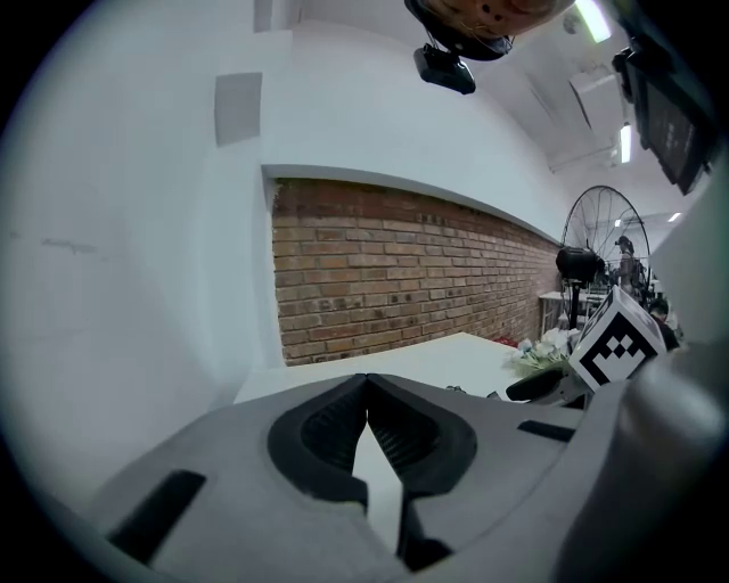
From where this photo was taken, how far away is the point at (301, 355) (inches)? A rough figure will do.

26 in

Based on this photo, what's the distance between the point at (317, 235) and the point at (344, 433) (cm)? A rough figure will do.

70 cm

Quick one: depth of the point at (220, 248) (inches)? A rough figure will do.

15 in

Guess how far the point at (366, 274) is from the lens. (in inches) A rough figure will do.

30 in

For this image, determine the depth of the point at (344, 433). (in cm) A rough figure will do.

8 cm

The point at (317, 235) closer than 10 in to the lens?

nope

